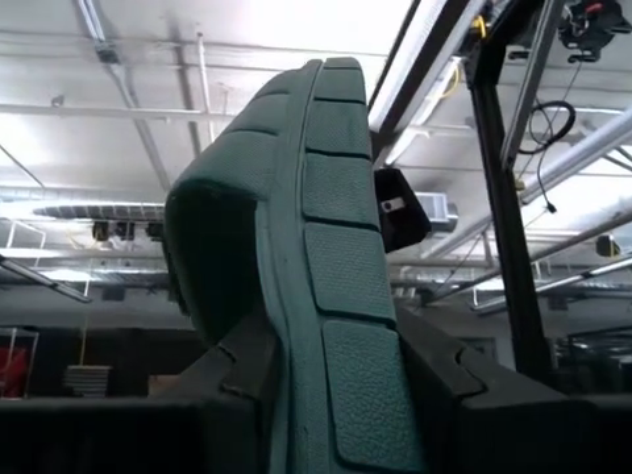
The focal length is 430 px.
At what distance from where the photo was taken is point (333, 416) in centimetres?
7.5

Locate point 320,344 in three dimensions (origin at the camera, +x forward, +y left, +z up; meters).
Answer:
(0.083, -0.001, -0.021)

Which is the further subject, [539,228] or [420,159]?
[539,228]

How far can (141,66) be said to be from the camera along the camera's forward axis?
2.877m

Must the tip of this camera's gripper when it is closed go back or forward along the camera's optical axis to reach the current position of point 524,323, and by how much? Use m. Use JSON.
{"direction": "forward", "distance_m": 0.549}

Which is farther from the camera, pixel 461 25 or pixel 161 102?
pixel 161 102

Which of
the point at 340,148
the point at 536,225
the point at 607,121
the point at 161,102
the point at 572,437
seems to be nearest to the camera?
the point at 572,437

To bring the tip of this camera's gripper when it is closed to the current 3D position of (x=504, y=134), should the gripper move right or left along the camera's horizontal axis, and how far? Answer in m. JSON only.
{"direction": "right", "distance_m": 0.324}

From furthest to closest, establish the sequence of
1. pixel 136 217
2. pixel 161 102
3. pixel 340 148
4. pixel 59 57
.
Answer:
pixel 136 217, pixel 161 102, pixel 59 57, pixel 340 148

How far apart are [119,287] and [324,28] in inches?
165.16

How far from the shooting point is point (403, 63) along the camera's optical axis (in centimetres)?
152.9

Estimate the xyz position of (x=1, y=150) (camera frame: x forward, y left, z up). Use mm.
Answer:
(3516, 2739, 753)

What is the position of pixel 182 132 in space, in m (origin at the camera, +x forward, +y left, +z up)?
(3.508, 1.123, 0.876)

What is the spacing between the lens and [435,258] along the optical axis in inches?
214.25

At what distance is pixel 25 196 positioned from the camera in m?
3.920

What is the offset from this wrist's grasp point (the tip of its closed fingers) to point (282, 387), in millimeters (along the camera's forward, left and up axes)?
(-32, 9, -8)

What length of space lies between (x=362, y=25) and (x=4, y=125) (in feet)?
9.555

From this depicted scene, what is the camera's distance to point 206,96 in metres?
3.180

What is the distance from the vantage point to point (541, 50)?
657 mm

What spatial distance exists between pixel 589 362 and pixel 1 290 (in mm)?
7255

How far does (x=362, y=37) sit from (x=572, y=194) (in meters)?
3.129

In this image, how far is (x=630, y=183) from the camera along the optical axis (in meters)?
4.490

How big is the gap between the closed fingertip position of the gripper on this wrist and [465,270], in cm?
581.7

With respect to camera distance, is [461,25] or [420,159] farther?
[420,159]

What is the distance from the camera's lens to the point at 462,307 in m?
5.654

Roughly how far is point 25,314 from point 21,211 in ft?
5.316

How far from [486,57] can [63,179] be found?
4.221 metres
